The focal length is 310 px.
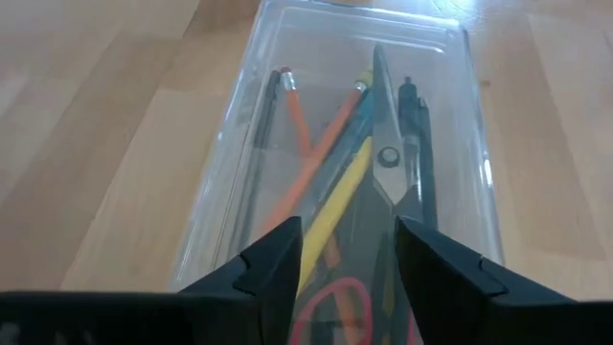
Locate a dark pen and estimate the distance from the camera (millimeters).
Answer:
(414,119), 166 millimeters

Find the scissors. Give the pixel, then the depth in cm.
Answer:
(385,144), 15.3 cm

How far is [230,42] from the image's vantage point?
18.6cm

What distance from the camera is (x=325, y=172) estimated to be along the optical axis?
0.145 m

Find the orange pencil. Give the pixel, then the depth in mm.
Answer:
(305, 154), 150 mm

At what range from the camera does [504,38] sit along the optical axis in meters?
0.210

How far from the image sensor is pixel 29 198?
0.442 feet

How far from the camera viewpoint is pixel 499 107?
182 mm

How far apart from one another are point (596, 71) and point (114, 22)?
1.018ft

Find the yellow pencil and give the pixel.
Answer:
(337, 193)

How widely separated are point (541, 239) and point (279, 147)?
0.134m

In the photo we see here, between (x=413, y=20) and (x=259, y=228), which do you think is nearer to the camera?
(x=259, y=228)

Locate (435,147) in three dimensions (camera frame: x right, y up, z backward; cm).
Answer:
(6.5, 1.5, -16.0)

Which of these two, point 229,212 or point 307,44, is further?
point 307,44

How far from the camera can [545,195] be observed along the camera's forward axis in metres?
0.158

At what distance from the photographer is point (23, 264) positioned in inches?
4.84

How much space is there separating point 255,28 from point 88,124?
108 millimetres

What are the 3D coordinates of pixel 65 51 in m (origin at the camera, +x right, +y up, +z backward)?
(-0.137, 0.070, -0.173)

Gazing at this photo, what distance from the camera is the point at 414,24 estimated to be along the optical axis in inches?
8.02

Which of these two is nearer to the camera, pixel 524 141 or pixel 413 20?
pixel 524 141
